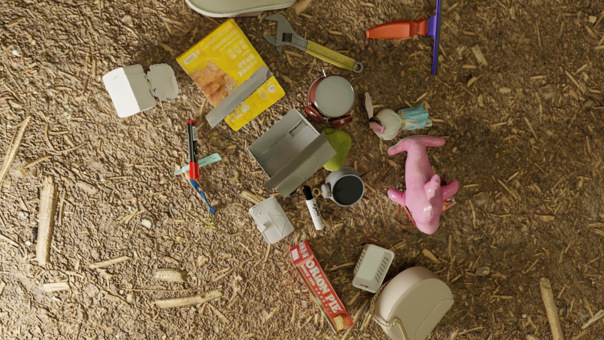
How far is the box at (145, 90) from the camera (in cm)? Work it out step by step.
Endpoints: (110, 97), (174, 74)
True size ≈ 16.3 cm
Size in pixels = sqrt((174 - 110)^2 + (97 - 74)^2) = 68 px
Focal length ≈ 430 px
Distance from the camera = focal length * true size / size in pixels = 430 * 16.3 / 68 = 103.1 cm
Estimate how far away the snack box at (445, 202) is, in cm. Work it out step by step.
Endpoints: (404, 210), (446, 182)
True size ≈ 14.1 cm
Size in pixels = sqrt((446 - 404)^2 + (210 - 182)^2) = 50 px
Distance from the camera = focal length * true size / size in pixels = 430 * 14.1 / 50 = 121.3 cm
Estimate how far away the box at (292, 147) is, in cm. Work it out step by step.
Endpoints: (263, 186), (323, 132)
True size ≈ 17.9 cm
Size in pixels = sqrt((323 - 263)^2 + (186 - 132)^2) = 81 px
Distance from the camera = focal length * true size / size in pixels = 430 * 17.9 / 81 = 95.0 cm
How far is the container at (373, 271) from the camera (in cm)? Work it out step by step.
Endpoints: (380, 246), (362, 289)
True size ≈ 12.9 cm
Size in pixels = sqrt((380 - 362)^2 + (289 - 246)^2) = 47 px
Distance from the camera = focal length * true size / size in pixels = 430 * 12.9 / 47 = 118.0 cm
